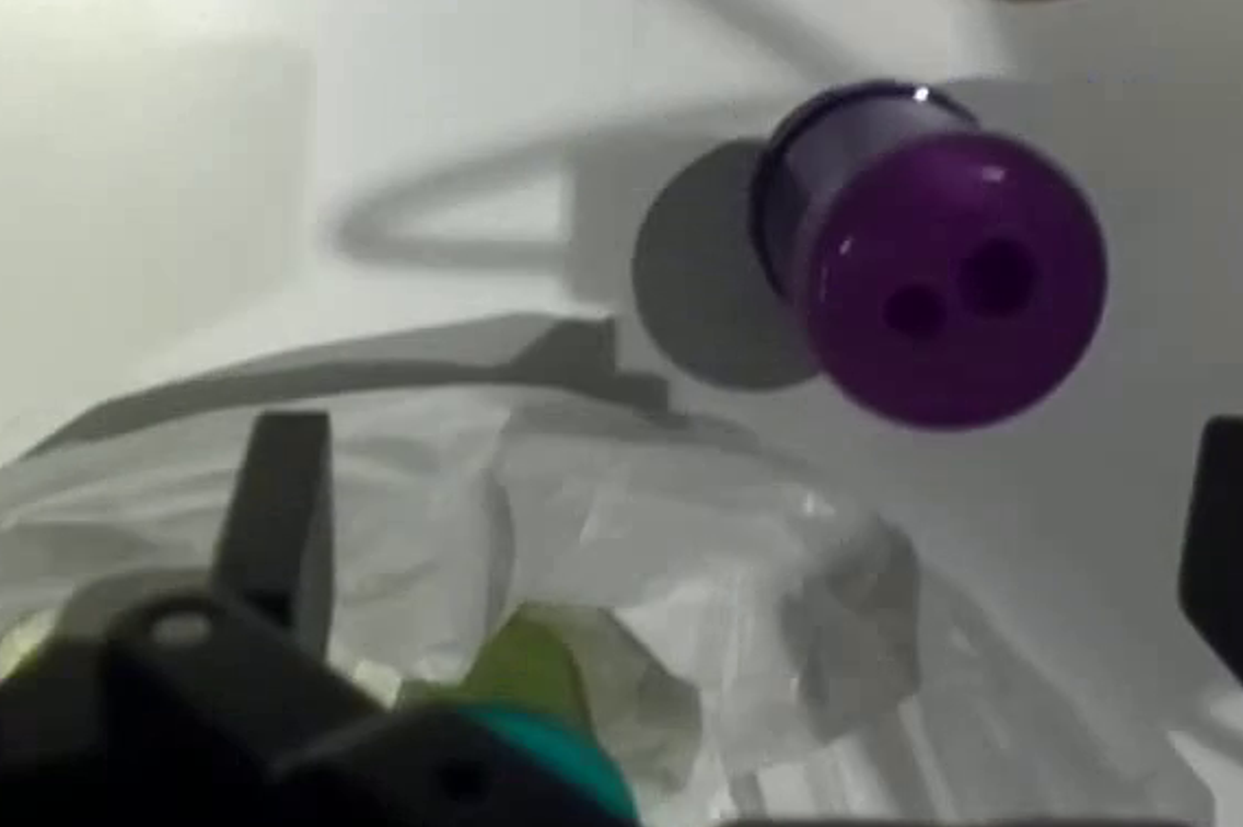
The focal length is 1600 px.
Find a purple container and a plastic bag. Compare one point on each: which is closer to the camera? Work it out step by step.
Purple container: pixel (920, 222), depth ≈ 23.3 cm
Plastic bag: pixel (802, 681), depth ≈ 27.1 cm
Compare the depths: 23.3 < 27.1
Answer: purple container
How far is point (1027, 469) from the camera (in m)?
0.304
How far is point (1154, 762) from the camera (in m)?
0.318
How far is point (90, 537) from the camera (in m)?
0.248
